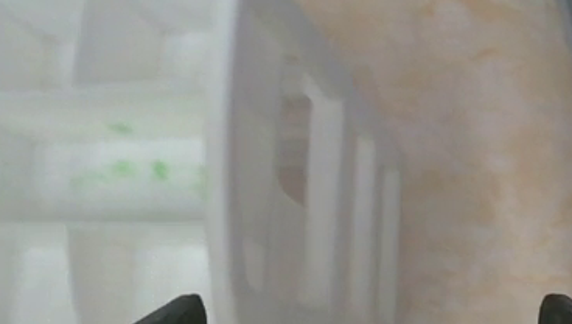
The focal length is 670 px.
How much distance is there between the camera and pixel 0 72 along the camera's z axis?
32.2cm

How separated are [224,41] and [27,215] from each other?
13.6 cm

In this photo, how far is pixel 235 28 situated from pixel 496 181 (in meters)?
0.27

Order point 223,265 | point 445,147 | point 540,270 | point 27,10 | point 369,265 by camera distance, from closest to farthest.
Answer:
point 223,265
point 27,10
point 369,265
point 540,270
point 445,147

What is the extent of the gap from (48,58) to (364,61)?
25.3cm

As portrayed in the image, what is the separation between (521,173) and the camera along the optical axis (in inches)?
17.75

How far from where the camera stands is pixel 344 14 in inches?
21.34

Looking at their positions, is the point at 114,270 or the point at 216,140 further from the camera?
the point at 114,270

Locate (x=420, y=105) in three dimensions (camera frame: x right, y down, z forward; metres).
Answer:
(0.100, -0.042, 0.494)

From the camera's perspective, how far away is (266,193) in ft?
0.86

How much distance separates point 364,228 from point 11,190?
0.18 metres

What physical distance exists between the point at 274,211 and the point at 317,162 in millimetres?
62

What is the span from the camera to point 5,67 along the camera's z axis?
0.32m

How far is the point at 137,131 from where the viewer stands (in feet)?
1.01

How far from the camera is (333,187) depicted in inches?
12.85

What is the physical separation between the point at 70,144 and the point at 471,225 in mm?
264

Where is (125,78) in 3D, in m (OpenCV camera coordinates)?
(-0.066, -0.034, 0.299)

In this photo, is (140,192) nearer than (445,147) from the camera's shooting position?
Yes

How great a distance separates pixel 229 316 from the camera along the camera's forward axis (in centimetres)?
23.8

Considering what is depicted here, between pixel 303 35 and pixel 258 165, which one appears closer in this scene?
pixel 258 165

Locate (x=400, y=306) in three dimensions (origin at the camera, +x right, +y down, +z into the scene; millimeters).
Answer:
(79, 100, 455)

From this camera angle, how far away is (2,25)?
1.058ft

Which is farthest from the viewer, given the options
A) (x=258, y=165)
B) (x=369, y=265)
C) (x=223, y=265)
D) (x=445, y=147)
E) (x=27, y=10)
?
(x=445, y=147)
